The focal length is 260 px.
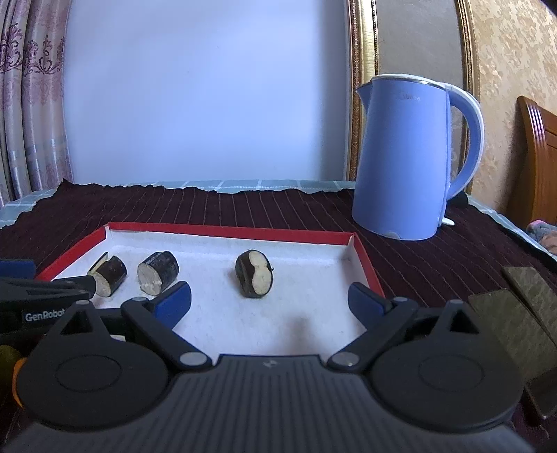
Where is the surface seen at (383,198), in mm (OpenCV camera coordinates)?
(158, -33, 337)

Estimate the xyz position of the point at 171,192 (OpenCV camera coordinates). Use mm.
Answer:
(-211, -63, 526)

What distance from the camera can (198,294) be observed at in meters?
0.232

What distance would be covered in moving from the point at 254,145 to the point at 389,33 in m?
0.548

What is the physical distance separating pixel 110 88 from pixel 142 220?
0.772 metres

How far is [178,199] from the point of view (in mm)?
481

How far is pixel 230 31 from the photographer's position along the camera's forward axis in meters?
0.663

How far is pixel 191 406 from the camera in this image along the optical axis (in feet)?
0.133

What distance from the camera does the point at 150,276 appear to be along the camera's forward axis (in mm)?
222

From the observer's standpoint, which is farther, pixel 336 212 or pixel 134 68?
pixel 134 68

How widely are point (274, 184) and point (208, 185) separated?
15.3 cm

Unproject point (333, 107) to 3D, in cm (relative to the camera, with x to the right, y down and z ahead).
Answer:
(19.3, -34.8, 71.6)

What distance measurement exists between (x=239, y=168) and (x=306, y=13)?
56.7 centimetres

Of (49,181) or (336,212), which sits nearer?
(336,212)

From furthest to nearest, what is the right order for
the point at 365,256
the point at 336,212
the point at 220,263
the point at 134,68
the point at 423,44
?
the point at 134,68 > the point at 423,44 > the point at 336,212 > the point at 220,263 > the point at 365,256

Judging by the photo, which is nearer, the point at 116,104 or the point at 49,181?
the point at 116,104

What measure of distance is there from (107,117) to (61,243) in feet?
2.496

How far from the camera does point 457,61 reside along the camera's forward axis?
1.605ft

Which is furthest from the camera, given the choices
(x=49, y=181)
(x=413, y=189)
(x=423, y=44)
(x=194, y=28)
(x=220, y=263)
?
(x=49, y=181)

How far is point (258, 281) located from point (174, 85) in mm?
816

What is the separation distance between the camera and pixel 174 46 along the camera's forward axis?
700mm

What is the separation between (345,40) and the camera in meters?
0.622

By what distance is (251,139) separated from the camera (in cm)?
80.0
